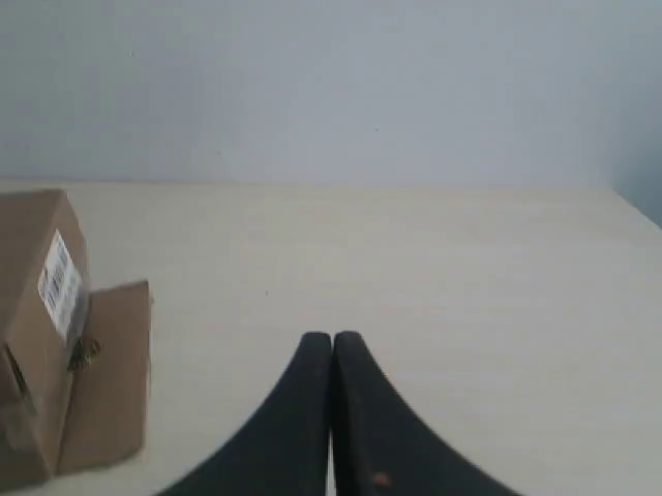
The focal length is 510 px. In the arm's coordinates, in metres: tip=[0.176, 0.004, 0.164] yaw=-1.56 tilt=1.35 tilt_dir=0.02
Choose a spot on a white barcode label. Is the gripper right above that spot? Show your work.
White barcode label: pixel (59, 281)
Going straight down, the gripper lands: below the picture
Gap right in the picture ~ -0.182 m
Gap up in the picture ~ 0.193 m
Picture right, in the arm's axes = (cos(yaw), sin(yaw)) = (cos(-1.56), sin(-1.56)) = (0.011, -1.000)
Picture up, in the arm's axes = (-sin(yaw), cos(yaw)) = (1.000, 0.011)
Move = gap right * picture right + gap up * picture up = -0.182 * (0.011, -1.000) + 0.193 * (1.000, 0.011) = (0.191, 0.184) m
New position = tip + move = (0.176, 0.004) + (0.191, 0.184) = (0.367, 0.188) m
Distance to move = sqrt(0.191**2 + 0.184**2) = 0.265 m
Lined up (within 0.02 m)? 0.265 >= 0.02, so no
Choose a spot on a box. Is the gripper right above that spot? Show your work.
Box: pixel (42, 310)
Going straight down, the gripper lands: below the picture
Gap right in the picture ~ -0.172 m
Gap up in the picture ~ 0.154 m
Picture right, in the arm's axes = (cos(yaw), sin(yaw)) = (cos(-1.56), sin(-1.56)) = (0.011, -1.000)
Picture up, in the arm's axes = (-sin(yaw), cos(yaw)) = (1.000, 0.011)
Move = gap right * picture right + gap up * picture up = -0.172 * (0.011, -1.000) + 0.154 * (1.000, 0.011) = (0.152, 0.174) m
New position = tip + move = (0.176, 0.004) + (0.152, 0.174) = (0.328, 0.178) m
Distance to move = sqrt(0.152**2 + 0.174**2) = 0.231 m
Lined up (within 0.02 m)? 0.231 >= 0.02, so no
